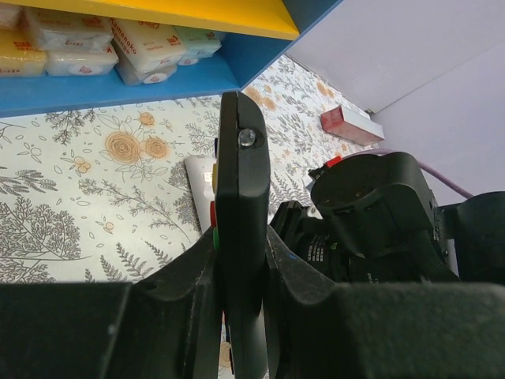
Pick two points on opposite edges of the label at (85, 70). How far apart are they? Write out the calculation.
True span ≈ 3.3 cm
Endpoints: (69, 70), (102, 70)
Apparent span = 102 - 69 = 33 px
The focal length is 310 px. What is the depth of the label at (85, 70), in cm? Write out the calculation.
Depth = focal length · true span / apparent span = 310 · 3.3 / 33 = 31.0 cm
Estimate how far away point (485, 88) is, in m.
0.767
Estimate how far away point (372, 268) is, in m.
0.239
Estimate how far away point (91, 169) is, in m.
0.310
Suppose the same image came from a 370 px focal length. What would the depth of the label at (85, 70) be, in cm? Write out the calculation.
Depth = focal length · true span / apparent span = 370 · 3.3 / 33 = 37.0 cm
